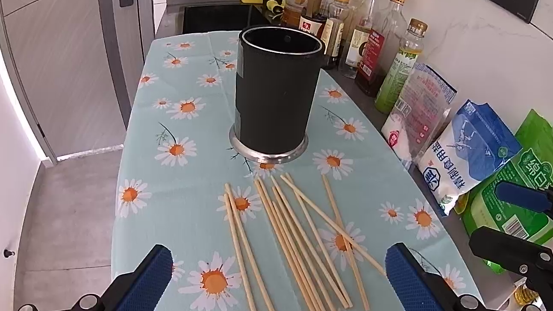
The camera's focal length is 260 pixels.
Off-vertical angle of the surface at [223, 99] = 90°
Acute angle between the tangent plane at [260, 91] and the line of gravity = 1°
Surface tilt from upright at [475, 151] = 22°
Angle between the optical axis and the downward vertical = 45°
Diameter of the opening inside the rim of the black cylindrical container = 9.9 cm
